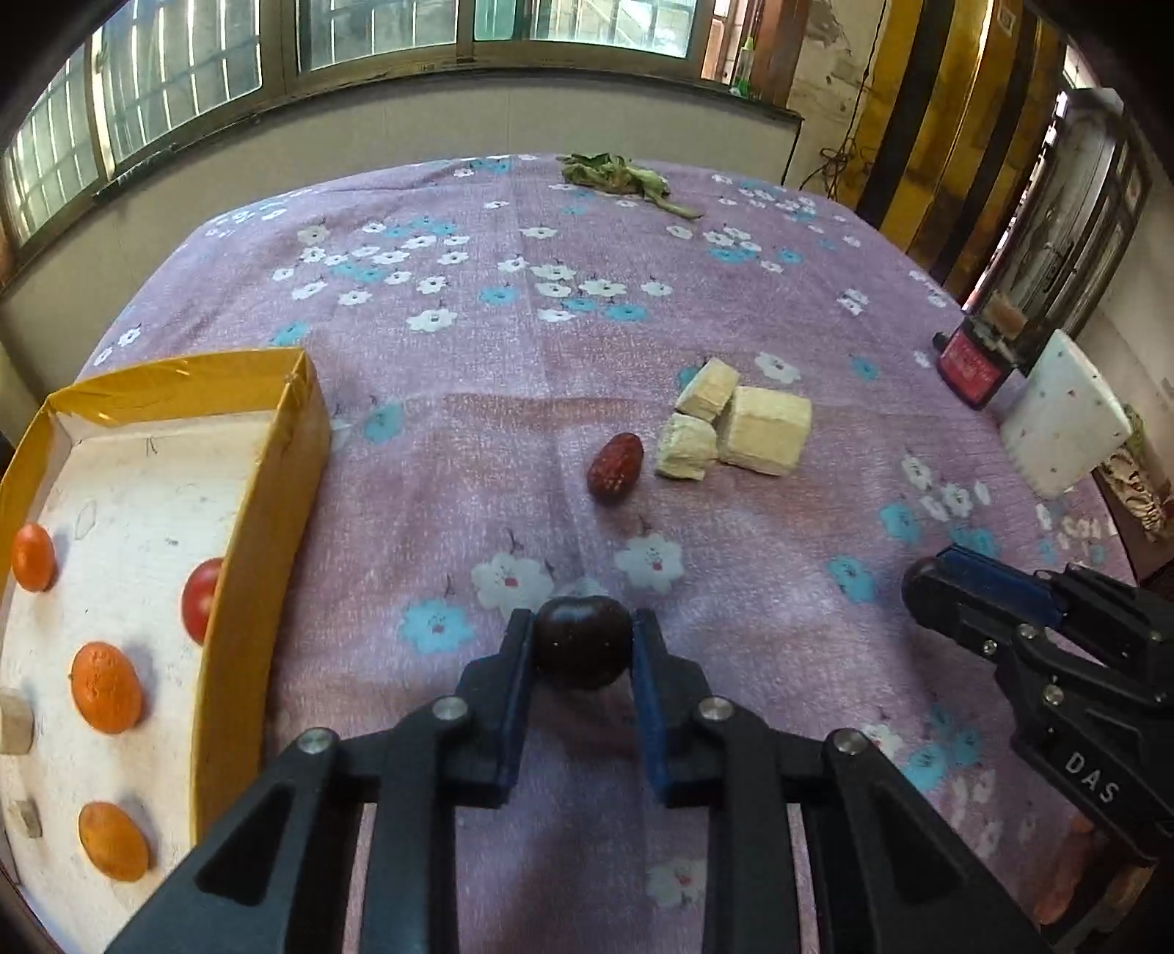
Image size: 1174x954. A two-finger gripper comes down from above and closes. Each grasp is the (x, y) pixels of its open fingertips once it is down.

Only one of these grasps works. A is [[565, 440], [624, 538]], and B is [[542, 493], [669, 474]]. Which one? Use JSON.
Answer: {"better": "A", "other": "blocked"}

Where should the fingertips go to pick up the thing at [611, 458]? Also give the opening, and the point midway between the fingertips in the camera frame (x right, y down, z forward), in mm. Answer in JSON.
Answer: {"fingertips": [[601, 409], [643, 560]], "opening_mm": 69, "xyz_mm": [15, -11, 167]}

